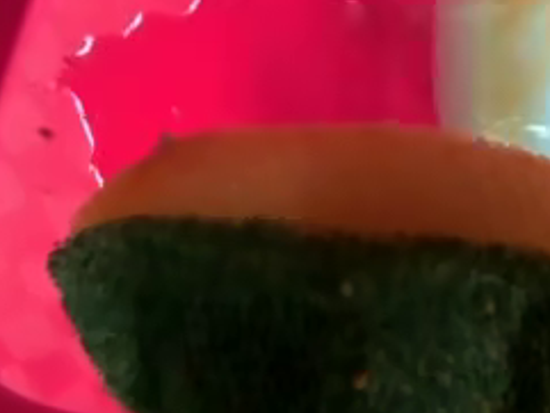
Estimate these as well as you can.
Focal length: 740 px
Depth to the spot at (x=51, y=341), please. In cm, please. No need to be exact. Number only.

20

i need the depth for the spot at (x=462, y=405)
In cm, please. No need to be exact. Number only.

7

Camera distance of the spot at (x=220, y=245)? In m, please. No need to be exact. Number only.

0.07

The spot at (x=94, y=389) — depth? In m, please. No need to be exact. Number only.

0.20

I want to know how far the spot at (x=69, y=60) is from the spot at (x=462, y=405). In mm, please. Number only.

141

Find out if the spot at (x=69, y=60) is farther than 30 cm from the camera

no

